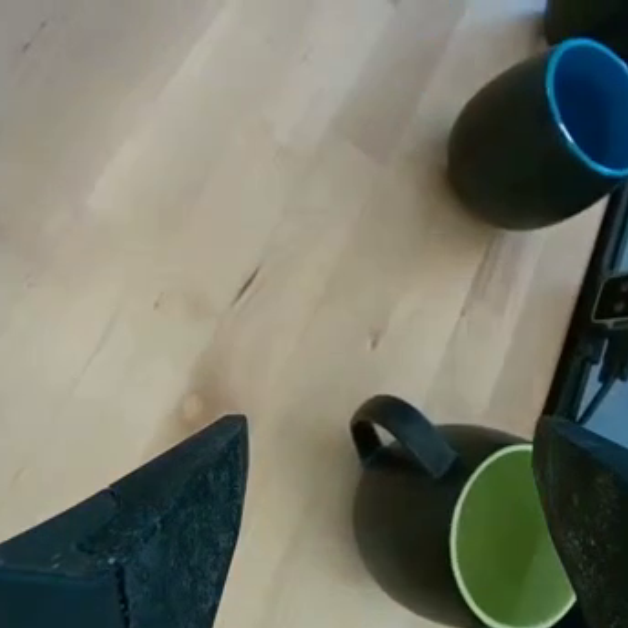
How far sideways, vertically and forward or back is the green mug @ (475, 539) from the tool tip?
7.2 cm to the right, 17.7 cm down, 18.9 cm forward.
